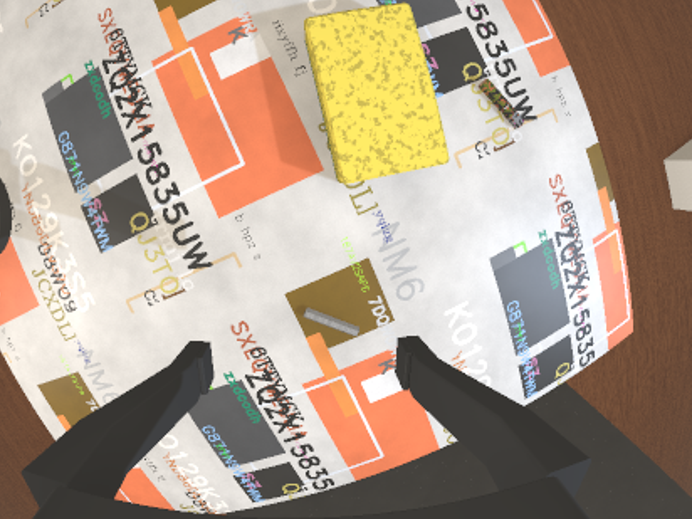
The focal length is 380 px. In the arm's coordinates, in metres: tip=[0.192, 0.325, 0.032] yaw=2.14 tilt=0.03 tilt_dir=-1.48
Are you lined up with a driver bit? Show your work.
Driver bit: at (331, 321)
Spot straight below the gripper: (307, 284)
Error right in the picture: about 0.018 m
Error up in the picture: about -0.027 m
Picture right, in the arm's axes = (cos(yaw), sin(yaw)) = (cos(2.14), sin(2.14)) = (-0.539, 0.842)
Picture up, in the arm's axes = (-sin(yaw), cos(yaw)) = (-0.842, -0.539)
Move = error right * picture right + error up * picture up = 0.018 * (-0.539, 0.842) + (-0.027) * (-0.842, -0.539) = (0.013, 0.030) m
Target = tip + move = (0.192, 0.325) + (0.013, 0.030) = (0.205, 0.355) m
Distance to move = sqrt(0.013^2 + 0.030^2) = 0.033 m
Lined up (within 0.02 m)? 0.033 >= 0.02, so no
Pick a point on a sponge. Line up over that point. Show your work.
Sponge: at (375, 93)
Spot straight below the gripper: (307, 284)
Error right in the picture: about 0.046 m
Error up in the picture: about 0.130 m
Picture right, in the arm's axes = (cos(yaw), sin(yaw)) = (cos(2.14), sin(2.14)) = (-0.539, 0.842)
Picture up, in the arm's axes = (-sin(yaw), cos(yaw)) = (-0.842, -0.539)
Move = error right * picture right + error up * picture up = 0.046 * (-0.539, 0.842) + 0.130 * (-0.842, -0.539) = (-0.134, -0.031) m
Target = tip + move = (0.192, 0.325) + (-0.134, -0.031) = (0.058, 0.294) m
Distance to move = sqrt((-0.134)^2 + (-0.031)^2) = 0.138 m
Lined up before the move (within 0.02 m)? 0.138 >= 0.02, so no
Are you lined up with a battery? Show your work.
Battery: at (501, 103)
Spot straight below the gripper: (307, 284)
Error right in the picture: about 0.149 m
Error up in the picture: about 0.133 m
Picture right, in the arm's axes = (cos(yaw), sin(yaw)) = (cos(2.14), sin(2.14)) = (-0.539, 0.842)
Picture up, in the arm's axes = (-sin(yaw), cos(yaw)) = (-0.842, -0.539)
Move = error right * picture right + error up * picture up = 0.149 * (-0.539, 0.842) + 0.133 * (-0.842, -0.539) = (-0.192, 0.054) m
Target = tip + move = (0.192, 0.325) + (-0.192, 0.054) = (0.000, 0.379) m
Distance to move = sqrt((-0.192)^2 + 0.054^2) = 0.199 m
Lined up (within 0.02 m)? 0.199 >= 0.02, so no
